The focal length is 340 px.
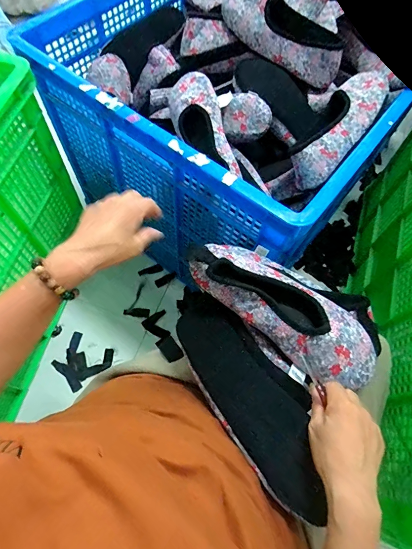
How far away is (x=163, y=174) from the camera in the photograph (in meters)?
0.65

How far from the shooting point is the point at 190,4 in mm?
842

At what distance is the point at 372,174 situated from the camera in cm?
129.6

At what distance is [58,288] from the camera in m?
0.33

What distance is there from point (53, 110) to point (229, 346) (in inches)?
25.82

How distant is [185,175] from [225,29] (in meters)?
0.36

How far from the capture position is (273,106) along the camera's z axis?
2.524 feet

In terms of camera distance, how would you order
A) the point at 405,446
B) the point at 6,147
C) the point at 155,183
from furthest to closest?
the point at 155,183
the point at 6,147
the point at 405,446

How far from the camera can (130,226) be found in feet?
1.19

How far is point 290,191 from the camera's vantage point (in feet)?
2.24

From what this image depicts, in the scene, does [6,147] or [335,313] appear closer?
[335,313]

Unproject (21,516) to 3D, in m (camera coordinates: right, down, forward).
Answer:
(-0.093, 0.122, 0.170)

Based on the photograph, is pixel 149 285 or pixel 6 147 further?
pixel 149 285

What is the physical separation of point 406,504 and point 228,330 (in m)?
0.37

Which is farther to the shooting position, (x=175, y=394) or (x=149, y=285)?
(x=149, y=285)

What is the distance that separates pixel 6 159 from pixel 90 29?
0.39 m

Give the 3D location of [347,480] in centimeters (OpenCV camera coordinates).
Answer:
(13.2, 19.3, 31.6)

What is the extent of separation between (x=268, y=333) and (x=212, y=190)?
0.940 ft

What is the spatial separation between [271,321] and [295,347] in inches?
1.75

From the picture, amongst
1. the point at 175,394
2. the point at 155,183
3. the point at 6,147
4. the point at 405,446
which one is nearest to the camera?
the point at 175,394

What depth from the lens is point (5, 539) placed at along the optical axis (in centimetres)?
16.1

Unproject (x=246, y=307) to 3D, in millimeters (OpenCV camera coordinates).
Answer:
(51, 42, 423)

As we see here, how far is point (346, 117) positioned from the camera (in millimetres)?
613
